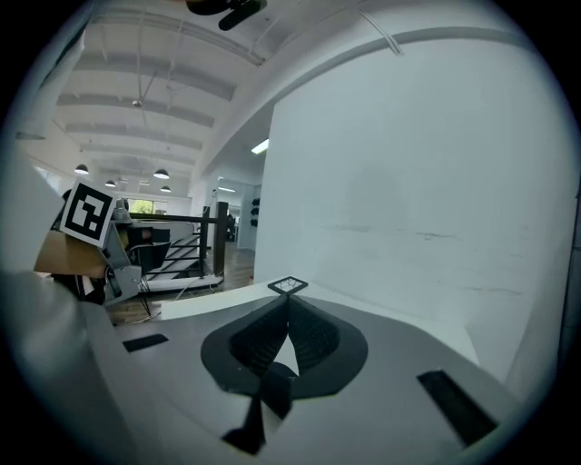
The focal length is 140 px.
1. What's the difference between how far the spot at pixel column 229, row 240 is and how far the marker tag located at column 288, row 286 is from the camera?
(A) 13 feet
(B) 6 feet
A
2. How much further away from here is the spot at pixel column 255, row 185 than the spot at pixel column 197, row 291?
(A) 9 feet
(B) 15 feet
A
3. How do the spot at pixel column 232, row 242 and the spot at pixel column 373, row 204 compare, which is closer to the camera?
(A) the spot at pixel column 373, row 204
(B) the spot at pixel column 232, row 242
A
4. Say the depth of the spot at pixel column 185, row 293.
(A) 5 feet
(B) 2 feet
A
5. distance the spot at pixel column 232, row 242 and the spot at pixel column 197, row 291
(A) 22 feet
(B) 5 feet
(C) 10 feet
C
